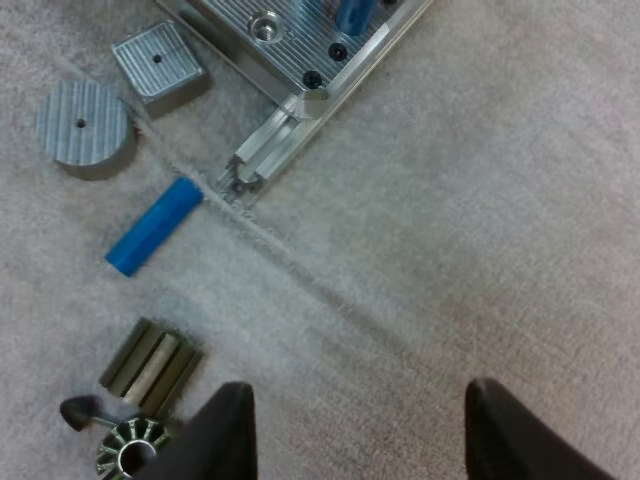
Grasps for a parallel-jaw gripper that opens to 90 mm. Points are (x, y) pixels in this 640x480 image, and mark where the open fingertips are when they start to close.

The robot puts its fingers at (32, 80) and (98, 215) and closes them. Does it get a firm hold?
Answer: Yes

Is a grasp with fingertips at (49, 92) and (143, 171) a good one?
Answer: Yes

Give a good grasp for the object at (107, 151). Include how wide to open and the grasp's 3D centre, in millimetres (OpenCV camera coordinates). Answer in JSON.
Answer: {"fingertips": [[68, 80], [119, 192]], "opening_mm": 74, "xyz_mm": [-137, -67, 358]}

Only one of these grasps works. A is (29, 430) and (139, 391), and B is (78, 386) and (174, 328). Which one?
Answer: A

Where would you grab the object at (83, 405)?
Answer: [[52, 434], [116, 393]]

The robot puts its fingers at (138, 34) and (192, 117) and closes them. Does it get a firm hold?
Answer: Yes

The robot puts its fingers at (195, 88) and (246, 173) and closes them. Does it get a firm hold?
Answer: No

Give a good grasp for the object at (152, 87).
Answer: [[126, 28], [201, 124]]

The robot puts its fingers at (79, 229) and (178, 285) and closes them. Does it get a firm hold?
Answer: Yes

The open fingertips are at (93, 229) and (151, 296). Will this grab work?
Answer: Yes

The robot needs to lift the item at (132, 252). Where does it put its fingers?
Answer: [[131, 202], [185, 247]]

